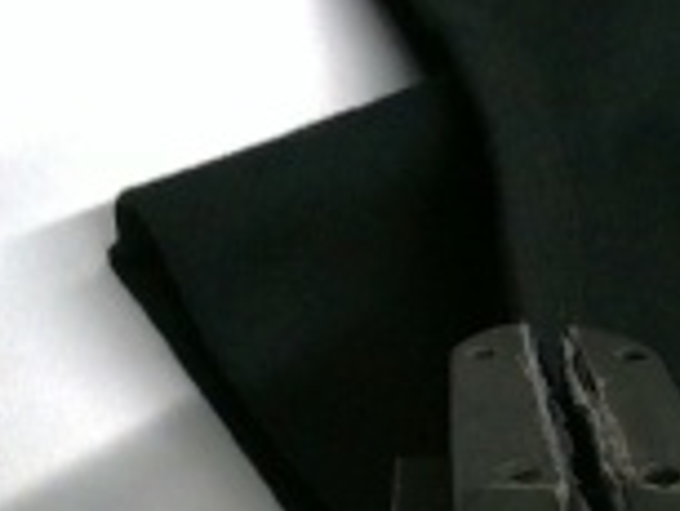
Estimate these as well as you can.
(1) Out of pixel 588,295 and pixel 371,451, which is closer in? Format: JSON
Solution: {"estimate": "pixel 371,451"}
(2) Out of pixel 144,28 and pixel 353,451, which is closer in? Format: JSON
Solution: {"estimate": "pixel 353,451"}
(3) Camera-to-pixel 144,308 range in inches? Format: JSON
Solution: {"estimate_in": 5.5}
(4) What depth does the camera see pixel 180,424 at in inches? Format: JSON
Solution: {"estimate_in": 5.2}
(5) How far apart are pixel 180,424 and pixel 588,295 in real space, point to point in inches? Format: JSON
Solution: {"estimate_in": 3.1}
